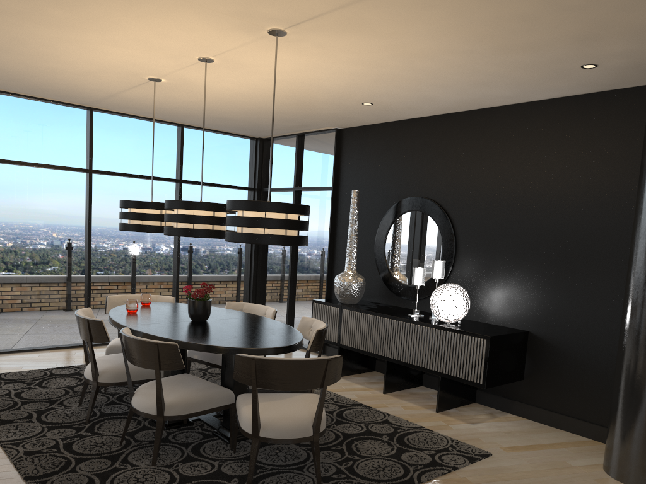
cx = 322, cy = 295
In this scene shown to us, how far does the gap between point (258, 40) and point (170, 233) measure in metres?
1.47

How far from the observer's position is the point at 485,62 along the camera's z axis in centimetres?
381

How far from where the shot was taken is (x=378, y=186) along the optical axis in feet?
20.2

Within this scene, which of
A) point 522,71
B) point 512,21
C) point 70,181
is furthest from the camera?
point 70,181

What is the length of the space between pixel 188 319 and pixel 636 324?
10.4 feet

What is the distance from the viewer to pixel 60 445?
3655mm

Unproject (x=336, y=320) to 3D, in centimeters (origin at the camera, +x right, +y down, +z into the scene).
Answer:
(14, 26, 584)

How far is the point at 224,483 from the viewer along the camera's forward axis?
3.26 meters

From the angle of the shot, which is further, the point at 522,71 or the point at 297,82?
the point at 297,82

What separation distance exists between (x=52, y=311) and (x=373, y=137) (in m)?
4.11

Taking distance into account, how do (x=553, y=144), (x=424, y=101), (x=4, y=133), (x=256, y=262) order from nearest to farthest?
(x=553, y=144), (x=424, y=101), (x=4, y=133), (x=256, y=262)

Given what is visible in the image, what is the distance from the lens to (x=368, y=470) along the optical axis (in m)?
3.57

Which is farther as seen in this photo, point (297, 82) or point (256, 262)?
point (256, 262)

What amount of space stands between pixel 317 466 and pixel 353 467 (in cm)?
41

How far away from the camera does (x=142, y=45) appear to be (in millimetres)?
3899

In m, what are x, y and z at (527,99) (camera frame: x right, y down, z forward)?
(1.74, -1.67, 4.74)

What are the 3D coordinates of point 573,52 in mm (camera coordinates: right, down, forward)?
(1583, -1533, 3514)

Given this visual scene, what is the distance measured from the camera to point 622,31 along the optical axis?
312 centimetres

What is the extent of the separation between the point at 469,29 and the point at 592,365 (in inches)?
109

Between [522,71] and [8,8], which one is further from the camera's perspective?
[522,71]

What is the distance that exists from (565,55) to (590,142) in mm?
1047

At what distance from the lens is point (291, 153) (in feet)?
23.9

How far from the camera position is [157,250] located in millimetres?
6985
